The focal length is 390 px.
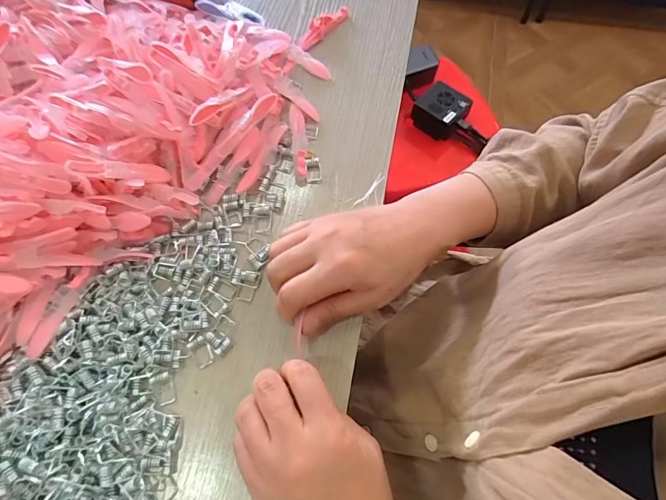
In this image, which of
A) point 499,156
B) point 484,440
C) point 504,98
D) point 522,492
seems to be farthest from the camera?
point 504,98

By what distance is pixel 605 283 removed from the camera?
20.9 cm

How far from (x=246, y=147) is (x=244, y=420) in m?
0.23

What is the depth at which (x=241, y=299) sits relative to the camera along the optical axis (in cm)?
30.7

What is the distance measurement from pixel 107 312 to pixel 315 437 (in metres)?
0.19

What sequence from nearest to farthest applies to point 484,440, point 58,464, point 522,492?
point 522,492, point 484,440, point 58,464

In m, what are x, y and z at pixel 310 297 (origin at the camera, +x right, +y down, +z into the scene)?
(-0.016, 0.031, 0.260)

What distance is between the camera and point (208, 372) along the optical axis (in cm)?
28.8

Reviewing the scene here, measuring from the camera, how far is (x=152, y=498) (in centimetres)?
25.1

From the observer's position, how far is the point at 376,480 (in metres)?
0.23

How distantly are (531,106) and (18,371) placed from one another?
161.9 cm

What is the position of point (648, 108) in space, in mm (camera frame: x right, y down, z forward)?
(229, -103, 300)

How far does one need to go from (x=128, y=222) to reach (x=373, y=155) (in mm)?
219

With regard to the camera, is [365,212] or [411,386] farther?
[411,386]

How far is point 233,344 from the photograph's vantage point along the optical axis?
0.968 feet

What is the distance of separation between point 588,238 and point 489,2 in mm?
1634

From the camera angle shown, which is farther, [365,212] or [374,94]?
[374,94]

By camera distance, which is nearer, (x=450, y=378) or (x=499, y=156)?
(x=450, y=378)

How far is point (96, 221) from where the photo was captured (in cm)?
29.6

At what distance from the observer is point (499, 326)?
0.25 m

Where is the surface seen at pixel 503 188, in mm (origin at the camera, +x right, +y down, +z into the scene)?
(133, -48, 316)

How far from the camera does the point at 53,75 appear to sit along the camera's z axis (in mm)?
355

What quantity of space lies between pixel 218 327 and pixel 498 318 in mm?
199
